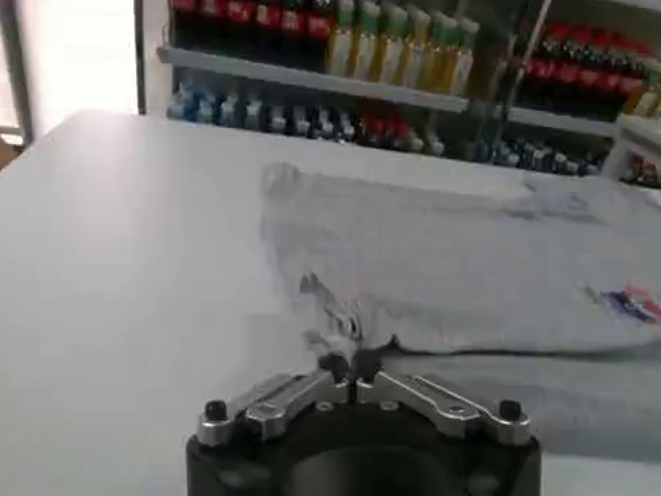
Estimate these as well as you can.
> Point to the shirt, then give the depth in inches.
496,271, 14.0 in
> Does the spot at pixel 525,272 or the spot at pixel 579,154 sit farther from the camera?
spot at pixel 579,154
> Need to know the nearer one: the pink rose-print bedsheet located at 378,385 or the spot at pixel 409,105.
no pink rose-print bedsheet in this image
